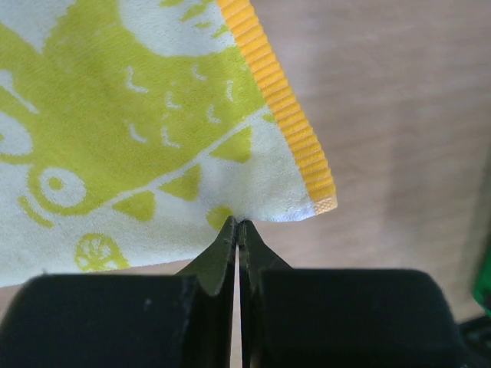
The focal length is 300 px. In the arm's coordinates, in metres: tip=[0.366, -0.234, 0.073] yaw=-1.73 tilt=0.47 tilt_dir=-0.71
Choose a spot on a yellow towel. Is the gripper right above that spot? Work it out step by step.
Yellow towel: at (154, 123)
Where the gripper would land: (236, 215)
Gap right in the image ≈ -0.035 m
Gap up in the image ≈ 0.042 m
Image right, in the arm's axes = (cos(yaw), sin(yaw)) = (cos(-1.73), sin(-1.73)) = (-0.159, -0.987)
Image up, in the arm's axes = (-sin(yaw), cos(yaw)) = (0.987, -0.159)
Move = gap right × image right + gap up × image up = -0.035 × (-0.159, -0.987) + 0.042 × (0.987, -0.159) = (0.047, 0.028) m
Target = tip + move = (0.366, -0.234) + (0.047, 0.028) = (0.413, -0.206) m
Distance to move = √(0.047² + 0.028²) = 0.055 m
Lined up (within 0.02 m)? 0.055 ≥ 0.02, so no
